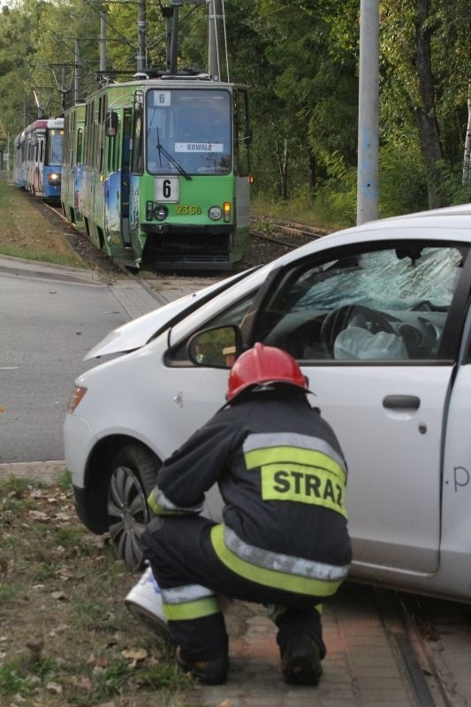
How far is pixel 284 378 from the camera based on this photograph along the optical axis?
25.0 ft

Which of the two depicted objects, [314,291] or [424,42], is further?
[424,42]

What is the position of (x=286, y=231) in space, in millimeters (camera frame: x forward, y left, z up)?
(59443, -1367, 3264)

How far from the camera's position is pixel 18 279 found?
36884 mm

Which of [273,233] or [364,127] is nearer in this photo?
[364,127]

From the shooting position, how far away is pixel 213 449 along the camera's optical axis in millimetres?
7646

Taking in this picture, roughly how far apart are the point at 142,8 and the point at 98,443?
55.8m

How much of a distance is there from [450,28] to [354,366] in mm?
34830

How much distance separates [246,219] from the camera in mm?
38642

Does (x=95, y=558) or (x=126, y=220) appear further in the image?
(x=126, y=220)

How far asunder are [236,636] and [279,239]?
43.8 m

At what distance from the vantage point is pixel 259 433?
7.54 meters

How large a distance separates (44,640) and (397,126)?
4960cm

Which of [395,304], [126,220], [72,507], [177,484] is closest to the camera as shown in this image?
[177,484]

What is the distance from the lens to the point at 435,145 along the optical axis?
48720mm

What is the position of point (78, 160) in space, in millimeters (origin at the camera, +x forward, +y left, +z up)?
(53642, 3785, 4647)

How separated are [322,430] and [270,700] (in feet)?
3.25

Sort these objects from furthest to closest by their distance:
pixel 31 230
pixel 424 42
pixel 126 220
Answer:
pixel 31 230
pixel 424 42
pixel 126 220

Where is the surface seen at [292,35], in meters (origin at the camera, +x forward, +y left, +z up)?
(72.42, -1.84, 10.32)

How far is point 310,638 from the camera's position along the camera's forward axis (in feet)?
25.7

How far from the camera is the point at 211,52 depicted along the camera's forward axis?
176 feet

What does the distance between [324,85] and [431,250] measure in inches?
2459

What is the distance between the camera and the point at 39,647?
8152 millimetres
